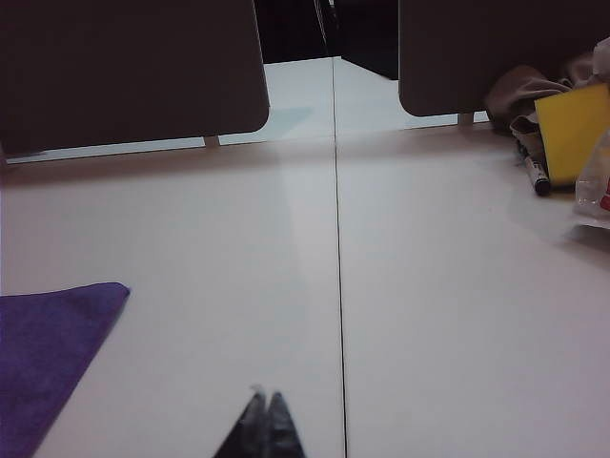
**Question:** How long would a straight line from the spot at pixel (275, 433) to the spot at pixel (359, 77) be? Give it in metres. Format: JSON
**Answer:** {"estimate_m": 1.061}

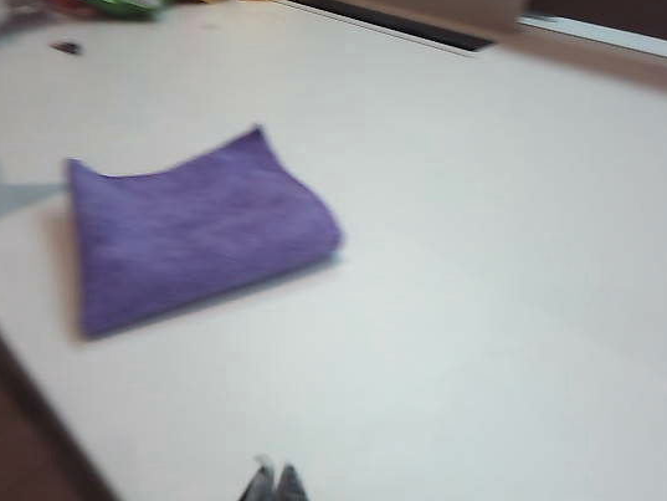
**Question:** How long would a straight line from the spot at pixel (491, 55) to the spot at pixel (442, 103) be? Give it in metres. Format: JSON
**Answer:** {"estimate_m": 0.161}

